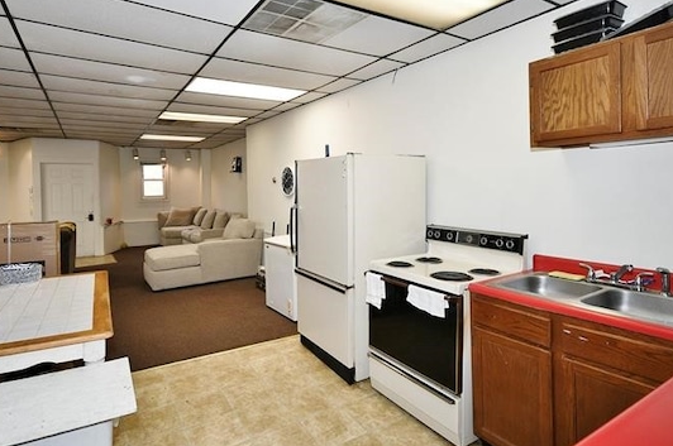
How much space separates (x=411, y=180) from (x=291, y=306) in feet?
6.76

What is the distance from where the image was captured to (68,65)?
3161mm

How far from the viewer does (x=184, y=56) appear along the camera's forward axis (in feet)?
9.94

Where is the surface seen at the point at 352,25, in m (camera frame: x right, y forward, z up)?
(0.10, 2.56, 1.31)

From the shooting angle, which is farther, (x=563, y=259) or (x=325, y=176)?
(x=325, y=176)

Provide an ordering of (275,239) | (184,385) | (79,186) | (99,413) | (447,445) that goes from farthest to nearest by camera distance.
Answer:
(79,186), (275,239), (184,385), (447,445), (99,413)

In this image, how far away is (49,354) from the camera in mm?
1785

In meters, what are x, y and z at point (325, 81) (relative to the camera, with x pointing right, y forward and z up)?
(-0.11, 3.93, 1.43)

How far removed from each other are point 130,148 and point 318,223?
8.68 m

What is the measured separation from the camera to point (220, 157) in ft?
31.7

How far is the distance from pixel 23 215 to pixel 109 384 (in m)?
8.39

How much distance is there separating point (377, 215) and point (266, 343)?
176cm

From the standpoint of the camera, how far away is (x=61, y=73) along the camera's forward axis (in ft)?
11.2

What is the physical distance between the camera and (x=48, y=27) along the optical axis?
2415mm

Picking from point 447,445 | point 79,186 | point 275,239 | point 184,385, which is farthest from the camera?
point 79,186

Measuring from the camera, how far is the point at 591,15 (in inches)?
79.6

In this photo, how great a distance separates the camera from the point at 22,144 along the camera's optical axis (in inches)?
309

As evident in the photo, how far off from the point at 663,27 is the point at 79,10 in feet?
9.75

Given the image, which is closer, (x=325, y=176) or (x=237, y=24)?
(x=237, y=24)

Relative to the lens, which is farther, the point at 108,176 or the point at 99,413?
the point at 108,176

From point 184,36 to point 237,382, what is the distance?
257 centimetres

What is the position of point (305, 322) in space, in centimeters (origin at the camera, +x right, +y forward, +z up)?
(-29, 367, -92)

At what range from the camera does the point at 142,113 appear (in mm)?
5273
